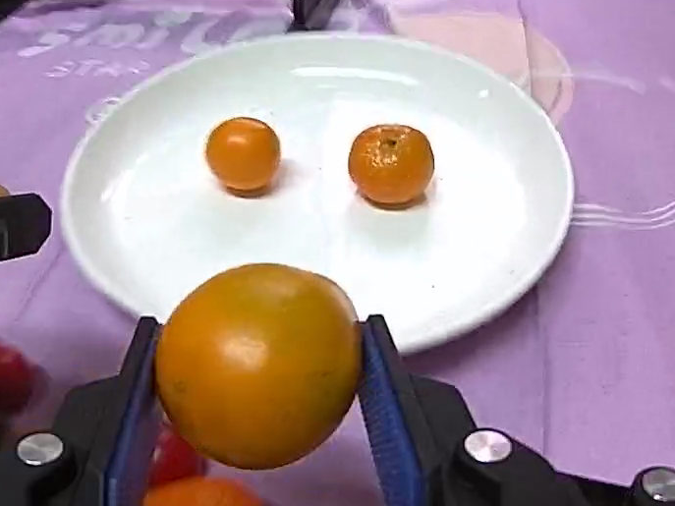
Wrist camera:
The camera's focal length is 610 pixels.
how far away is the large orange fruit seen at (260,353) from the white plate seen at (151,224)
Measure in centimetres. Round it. around 22 centimetres
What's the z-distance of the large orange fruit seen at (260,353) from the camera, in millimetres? around 98 millimetres
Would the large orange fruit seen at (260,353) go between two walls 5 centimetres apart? yes
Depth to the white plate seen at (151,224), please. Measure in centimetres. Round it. around 31 centimetres
